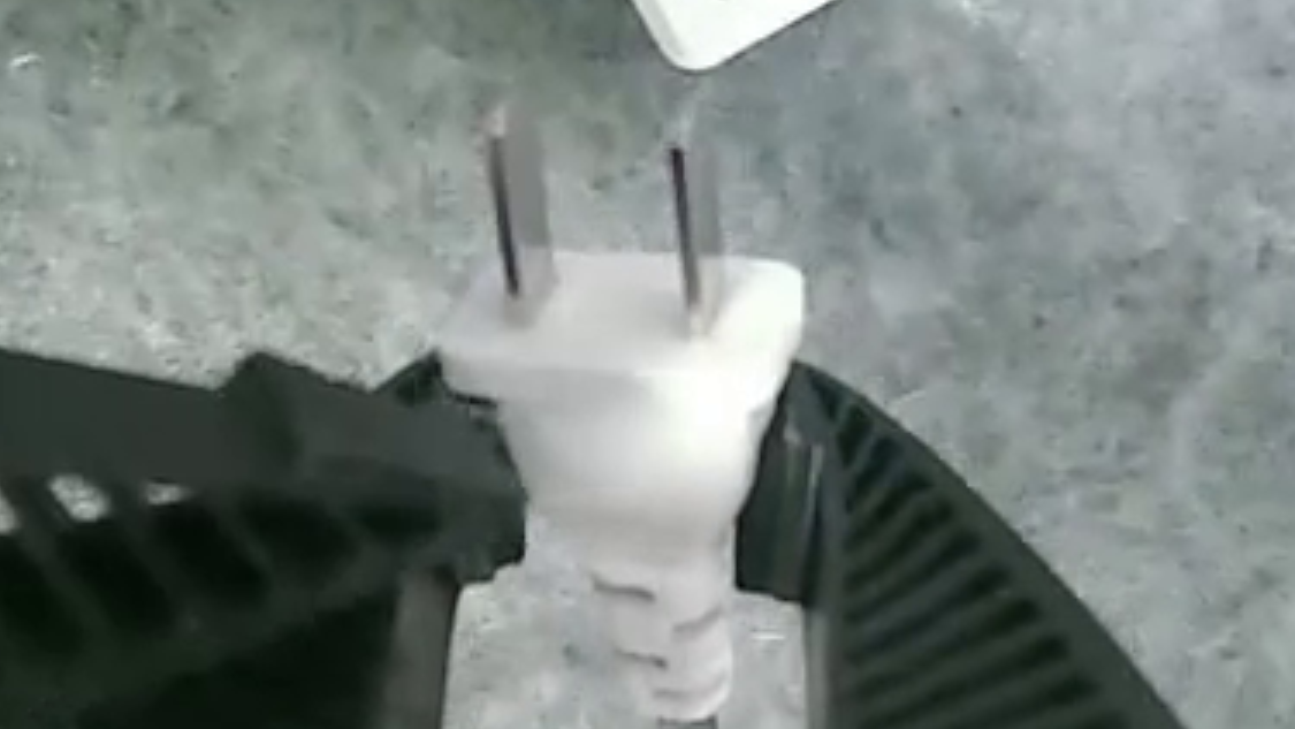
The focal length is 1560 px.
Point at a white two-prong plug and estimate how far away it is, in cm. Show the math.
Pixel: (633, 371)
Opposite edges: (455, 388), (759, 450)
Size in pixels = sqrt((759 - 455)**2 + (450 - 388)**2) = 310 px
Real size ~ 2.5 cm
Distance from the camera = focal length * real size / size in pixels = 1560 * 2.5 / 310 = 12.6 cm
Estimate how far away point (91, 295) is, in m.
0.193
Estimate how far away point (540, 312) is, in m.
0.128
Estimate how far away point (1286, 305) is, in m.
0.208
